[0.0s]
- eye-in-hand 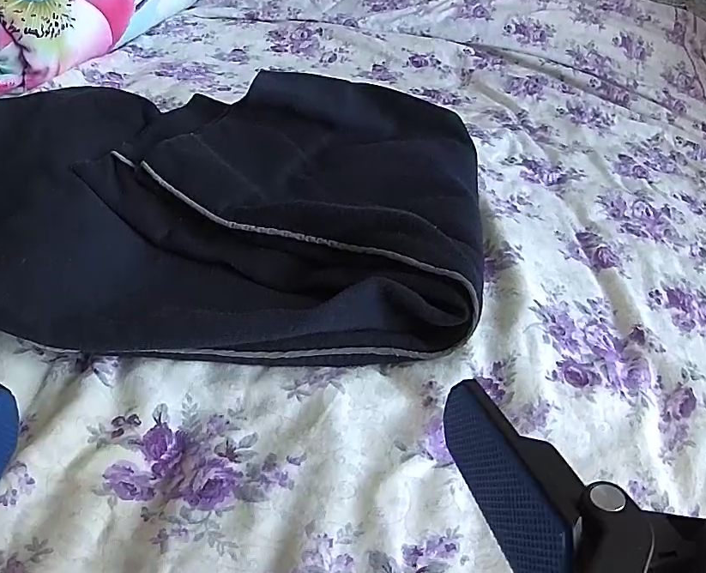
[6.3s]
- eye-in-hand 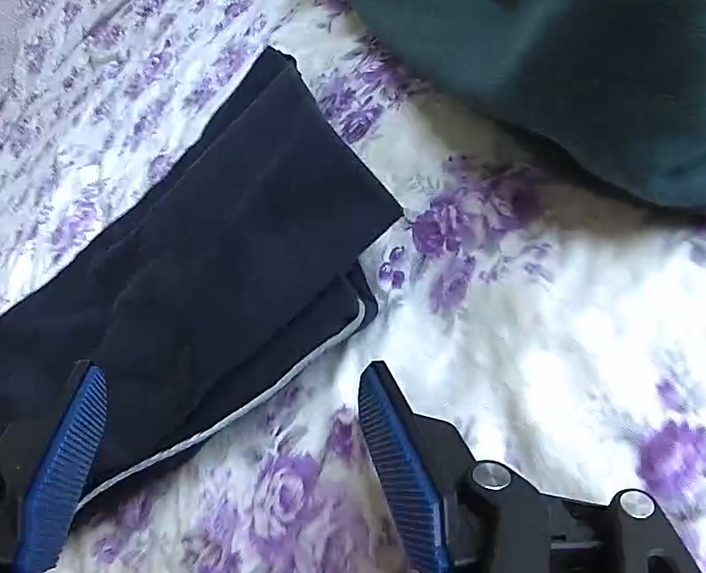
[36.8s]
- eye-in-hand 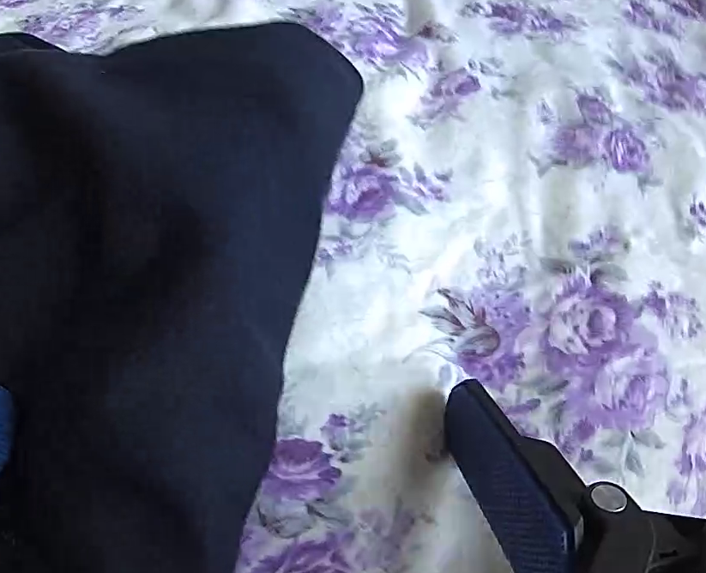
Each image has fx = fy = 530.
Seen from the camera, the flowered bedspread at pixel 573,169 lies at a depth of 6.5 inches.
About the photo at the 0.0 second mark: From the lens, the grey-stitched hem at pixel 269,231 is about 9.1 inches away.
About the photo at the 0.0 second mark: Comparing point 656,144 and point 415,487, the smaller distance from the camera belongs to point 415,487.
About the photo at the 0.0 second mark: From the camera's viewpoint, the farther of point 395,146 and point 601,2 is point 601,2.
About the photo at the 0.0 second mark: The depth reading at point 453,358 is 8.0 inches.
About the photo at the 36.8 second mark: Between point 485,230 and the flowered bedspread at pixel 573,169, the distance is 1.9 inches.
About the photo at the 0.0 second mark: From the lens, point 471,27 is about 21.6 inches away.
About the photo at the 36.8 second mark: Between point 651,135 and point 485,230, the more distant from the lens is point 651,135.
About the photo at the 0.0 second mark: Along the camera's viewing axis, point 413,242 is 8.2 inches out.
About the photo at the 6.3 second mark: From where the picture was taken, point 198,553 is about 5.5 inches away.
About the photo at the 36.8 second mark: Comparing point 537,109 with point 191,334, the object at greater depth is point 537,109.
